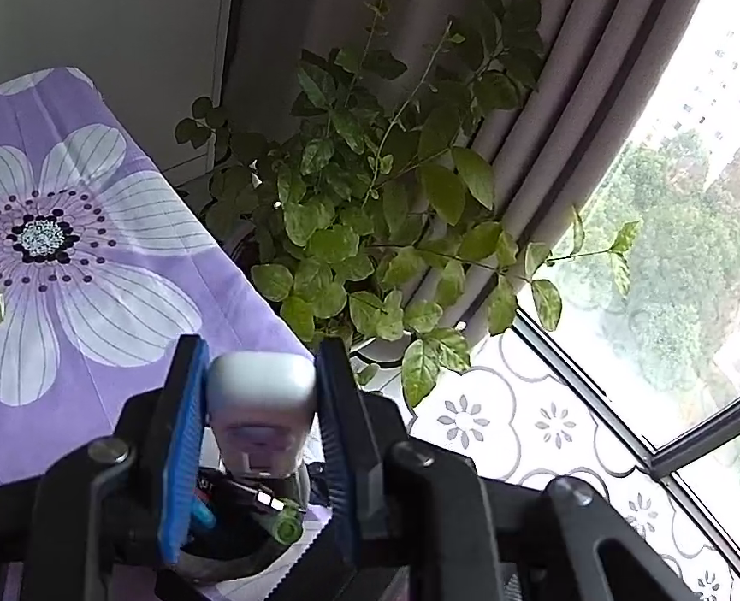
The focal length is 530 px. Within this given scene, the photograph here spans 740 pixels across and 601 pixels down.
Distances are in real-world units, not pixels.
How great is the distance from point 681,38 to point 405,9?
14.19 inches

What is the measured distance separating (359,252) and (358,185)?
8.9 centimetres

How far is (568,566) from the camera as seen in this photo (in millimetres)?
67

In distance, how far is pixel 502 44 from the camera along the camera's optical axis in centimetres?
57.1

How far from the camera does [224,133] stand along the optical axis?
0.675 meters

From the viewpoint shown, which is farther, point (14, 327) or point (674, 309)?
point (674, 309)

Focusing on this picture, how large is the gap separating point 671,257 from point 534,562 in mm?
912

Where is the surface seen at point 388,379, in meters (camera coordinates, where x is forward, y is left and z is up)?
(0.920, -0.035, -0.138)

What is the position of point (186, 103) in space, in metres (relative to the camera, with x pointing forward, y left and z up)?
(0.886, 0.336, 0.367)

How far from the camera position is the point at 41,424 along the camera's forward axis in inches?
10.22

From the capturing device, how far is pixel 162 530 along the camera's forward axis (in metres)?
0.070

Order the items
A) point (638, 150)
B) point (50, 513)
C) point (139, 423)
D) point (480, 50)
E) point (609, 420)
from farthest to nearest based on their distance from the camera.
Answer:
point (609, 420)
point (638, 150)
point (480, 50)
point (139, 423)
point (50, 513)

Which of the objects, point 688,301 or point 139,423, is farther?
point 688,301

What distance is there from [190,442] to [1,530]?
0.040 m

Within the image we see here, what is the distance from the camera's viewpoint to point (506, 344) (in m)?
1.090

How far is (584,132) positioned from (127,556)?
2.152 ft

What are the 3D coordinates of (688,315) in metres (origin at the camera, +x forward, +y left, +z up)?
(0.861, -0.604, -0.052)

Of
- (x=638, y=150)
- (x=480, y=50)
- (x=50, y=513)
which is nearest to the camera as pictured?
(x=50, y=513)

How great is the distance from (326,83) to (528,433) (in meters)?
0.776

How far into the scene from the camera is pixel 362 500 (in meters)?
0.080

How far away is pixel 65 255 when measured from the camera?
0.324 meters

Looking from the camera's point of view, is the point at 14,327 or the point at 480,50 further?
the point at 480,50

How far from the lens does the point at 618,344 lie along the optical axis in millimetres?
1016
